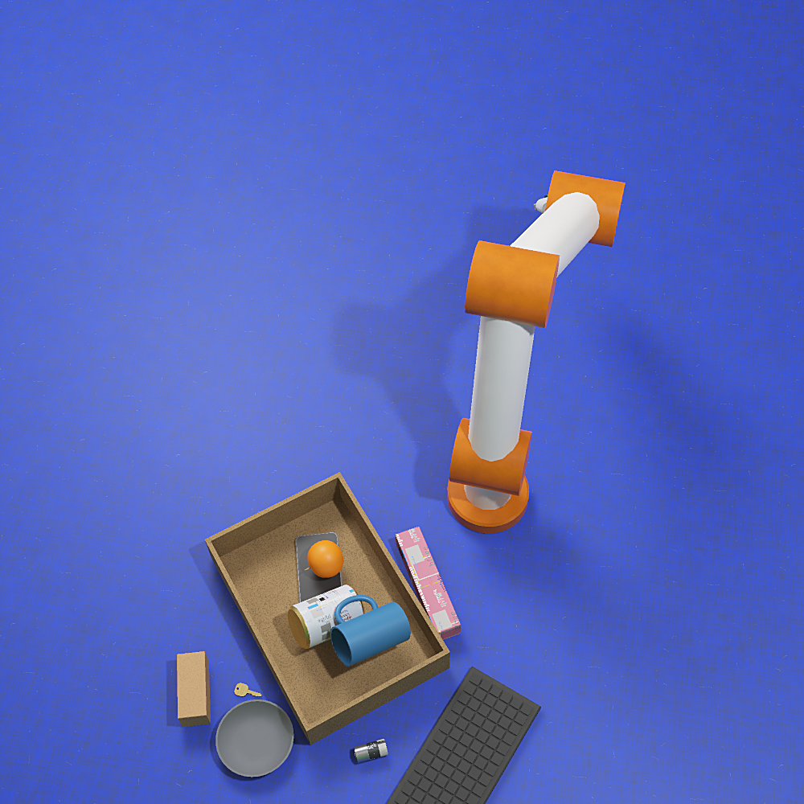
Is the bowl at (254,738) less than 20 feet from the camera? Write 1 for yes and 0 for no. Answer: 1
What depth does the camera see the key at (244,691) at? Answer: About 6.8 feet from the camera.
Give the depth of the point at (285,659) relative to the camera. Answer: Somewhere near 6.9 feet.
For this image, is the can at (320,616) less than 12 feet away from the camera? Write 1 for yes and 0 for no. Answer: 1
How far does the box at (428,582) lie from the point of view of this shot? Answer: Looks like 7.0 feet.
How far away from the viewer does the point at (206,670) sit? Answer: Roughly 6.8 feet from the viewpoint.
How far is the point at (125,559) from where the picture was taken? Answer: About 7.3 feet from the camera.
